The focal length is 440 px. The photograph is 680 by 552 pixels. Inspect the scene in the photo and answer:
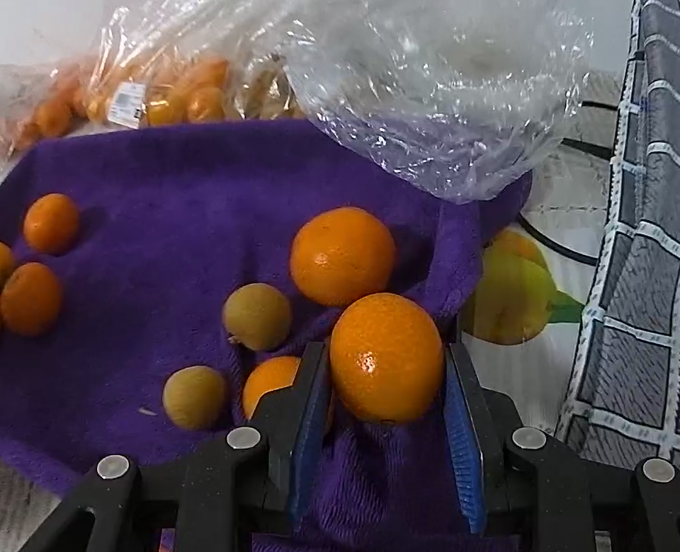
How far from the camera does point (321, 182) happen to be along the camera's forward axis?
22.9 cm

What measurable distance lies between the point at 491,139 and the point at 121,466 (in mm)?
181

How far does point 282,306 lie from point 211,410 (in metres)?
0.050

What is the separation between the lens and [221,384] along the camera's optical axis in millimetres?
160

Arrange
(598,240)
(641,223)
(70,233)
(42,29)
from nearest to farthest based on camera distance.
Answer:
(641,223)
(598,240)
(70,233)
(42,29)

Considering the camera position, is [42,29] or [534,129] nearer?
[534,129]

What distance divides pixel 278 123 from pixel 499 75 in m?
0.122

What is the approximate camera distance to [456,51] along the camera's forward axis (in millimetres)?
199

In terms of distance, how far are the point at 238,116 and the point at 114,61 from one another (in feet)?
0.580

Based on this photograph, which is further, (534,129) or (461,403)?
(534,129)

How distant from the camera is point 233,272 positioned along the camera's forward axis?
0.687 ft

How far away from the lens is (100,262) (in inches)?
9.15

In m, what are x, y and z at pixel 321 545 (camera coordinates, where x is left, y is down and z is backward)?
(0.007, 0.079, -0.111)

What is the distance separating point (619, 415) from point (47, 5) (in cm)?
63.0

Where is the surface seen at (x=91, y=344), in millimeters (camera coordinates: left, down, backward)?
(129, 37, -197)

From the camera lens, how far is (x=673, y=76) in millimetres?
162

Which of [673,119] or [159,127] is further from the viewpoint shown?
[159,127]

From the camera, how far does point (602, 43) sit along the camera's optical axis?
0.302 meters

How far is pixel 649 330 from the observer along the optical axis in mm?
140

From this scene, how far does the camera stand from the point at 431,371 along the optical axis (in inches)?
4.14

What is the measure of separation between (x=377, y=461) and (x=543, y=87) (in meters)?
0.175

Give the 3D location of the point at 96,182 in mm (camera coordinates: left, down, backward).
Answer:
(177, -63, -274)

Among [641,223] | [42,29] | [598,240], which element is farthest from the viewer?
[42,29]
